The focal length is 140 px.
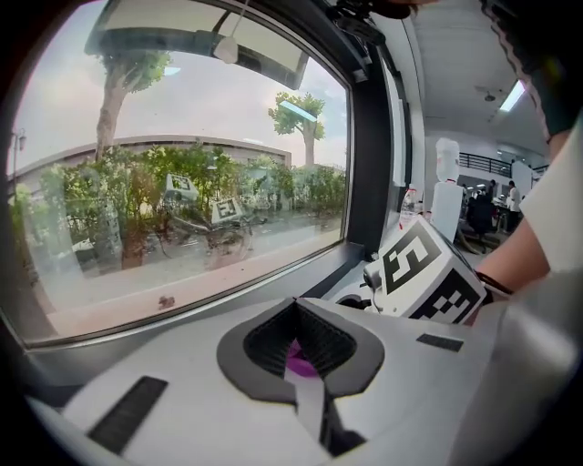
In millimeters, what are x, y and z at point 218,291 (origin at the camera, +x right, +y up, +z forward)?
(-128, -103, 211)

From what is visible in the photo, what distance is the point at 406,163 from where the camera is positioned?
1.414 metres

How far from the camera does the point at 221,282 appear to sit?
216 millimetres

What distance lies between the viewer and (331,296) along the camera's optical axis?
28.3cm

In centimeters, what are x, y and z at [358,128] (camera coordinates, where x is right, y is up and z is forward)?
(21.7, 34.2, 36.6)

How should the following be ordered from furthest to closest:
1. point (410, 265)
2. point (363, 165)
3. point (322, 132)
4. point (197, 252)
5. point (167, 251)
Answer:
point (363, 165) → point (322, 132) → point (197, 252) → point (167, 251) → point (410, 265)

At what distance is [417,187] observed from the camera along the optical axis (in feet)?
6.401

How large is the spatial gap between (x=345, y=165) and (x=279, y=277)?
1.323ft

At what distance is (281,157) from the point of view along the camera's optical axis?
0.255 metres

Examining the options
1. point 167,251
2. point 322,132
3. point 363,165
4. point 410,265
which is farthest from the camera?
point 363,165

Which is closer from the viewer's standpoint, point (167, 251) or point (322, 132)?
point (167, 251)

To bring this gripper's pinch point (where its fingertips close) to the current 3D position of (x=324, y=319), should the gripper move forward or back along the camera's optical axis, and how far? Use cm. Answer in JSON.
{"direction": "back", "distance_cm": 4.1}

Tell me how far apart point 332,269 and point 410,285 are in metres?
0.238

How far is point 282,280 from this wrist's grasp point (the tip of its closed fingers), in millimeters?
157

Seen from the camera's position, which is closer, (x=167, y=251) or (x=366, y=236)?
(x=167, y=251)

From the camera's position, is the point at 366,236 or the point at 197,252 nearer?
the point at 197,252

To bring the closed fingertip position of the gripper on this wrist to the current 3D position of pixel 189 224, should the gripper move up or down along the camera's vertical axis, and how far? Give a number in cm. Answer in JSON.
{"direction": "up", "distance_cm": 6.5}

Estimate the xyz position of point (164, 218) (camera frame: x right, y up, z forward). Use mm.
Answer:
(-173, 18, 146)

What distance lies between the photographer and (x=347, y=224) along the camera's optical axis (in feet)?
1.548

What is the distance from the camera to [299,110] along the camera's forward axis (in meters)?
0.253

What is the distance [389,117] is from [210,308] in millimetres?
628

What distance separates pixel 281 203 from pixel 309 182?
9.7cm

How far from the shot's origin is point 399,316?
0.062 m

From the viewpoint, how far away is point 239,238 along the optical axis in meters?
0.231

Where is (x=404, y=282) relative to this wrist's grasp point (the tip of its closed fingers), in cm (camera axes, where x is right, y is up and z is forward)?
(6.8, 1.9, -3.5)

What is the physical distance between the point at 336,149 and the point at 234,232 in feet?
1.223

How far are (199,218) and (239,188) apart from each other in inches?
3.08
